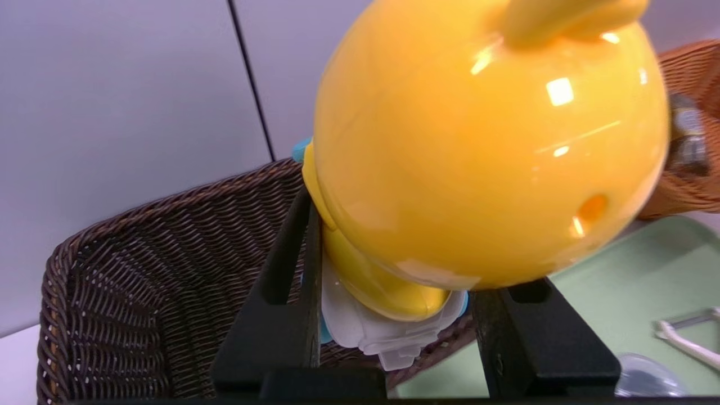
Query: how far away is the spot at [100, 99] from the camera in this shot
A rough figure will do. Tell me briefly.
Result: Roughly 22 centimeters from the viewpoint.
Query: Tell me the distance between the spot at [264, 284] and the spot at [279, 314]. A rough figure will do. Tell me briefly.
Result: Around 1 centimeter.
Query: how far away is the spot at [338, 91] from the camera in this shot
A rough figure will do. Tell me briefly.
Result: Estimated at 7 centimeters.
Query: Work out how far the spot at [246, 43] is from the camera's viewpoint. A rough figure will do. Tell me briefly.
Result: Somewhere near 24 centimeters.
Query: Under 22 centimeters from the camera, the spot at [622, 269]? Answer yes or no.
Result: No.
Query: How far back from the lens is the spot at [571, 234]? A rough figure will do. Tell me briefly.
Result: Depth: 7 centimeters.
